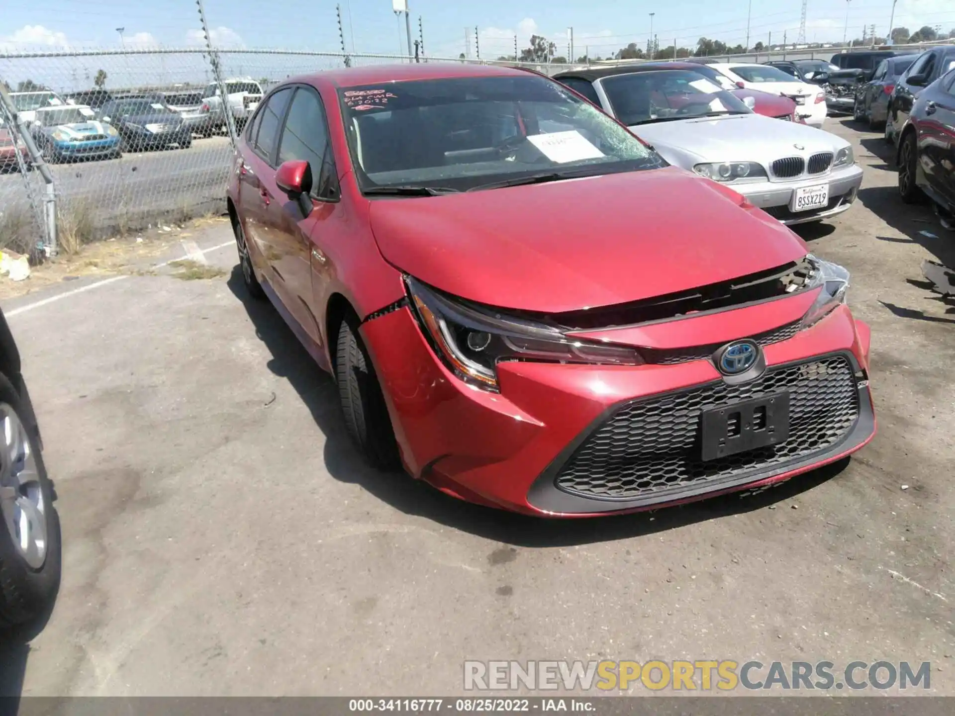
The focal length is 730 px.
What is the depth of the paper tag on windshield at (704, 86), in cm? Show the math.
Opposite edges: (689, 84), (719, 90)
Real size ≈ 31.6 cm
Apparent size = sqrt((719 - 689)^2 + (90 - 84)^2) = 31 px
Depth = focal length * real size / apparent size = 730 * 31.6 / 31 = 744.1 cm
